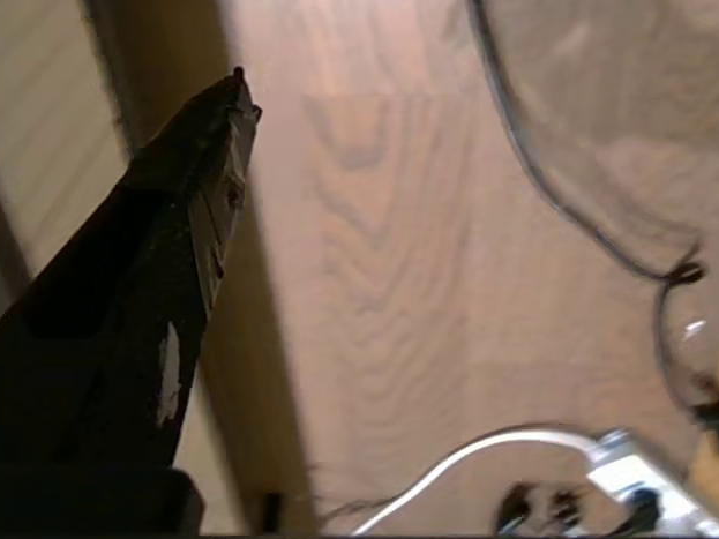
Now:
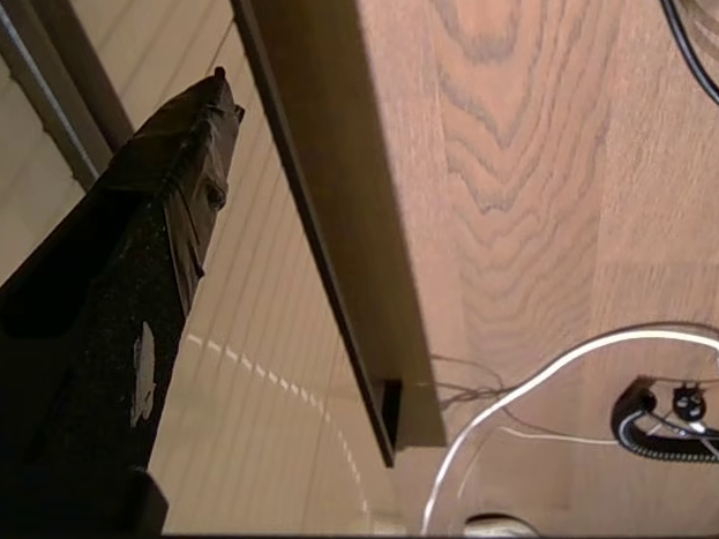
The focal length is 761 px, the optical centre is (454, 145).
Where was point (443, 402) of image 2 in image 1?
[322, 517]
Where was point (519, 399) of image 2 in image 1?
[401, 509]
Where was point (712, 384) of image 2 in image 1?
[583, 489]
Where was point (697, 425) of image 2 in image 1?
[574, 531]
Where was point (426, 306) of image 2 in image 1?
[305, 411]
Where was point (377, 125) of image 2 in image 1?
[257, 227]
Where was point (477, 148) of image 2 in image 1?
[350, 250]
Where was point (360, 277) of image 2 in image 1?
[239, 382]
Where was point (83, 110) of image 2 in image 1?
out of view
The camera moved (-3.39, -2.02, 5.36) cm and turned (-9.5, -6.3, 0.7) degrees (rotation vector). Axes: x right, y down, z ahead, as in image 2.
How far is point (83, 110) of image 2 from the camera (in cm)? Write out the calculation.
Same point in image 1: out of view, so can't triangulate
Estimated depth ≈ 22.5 cm
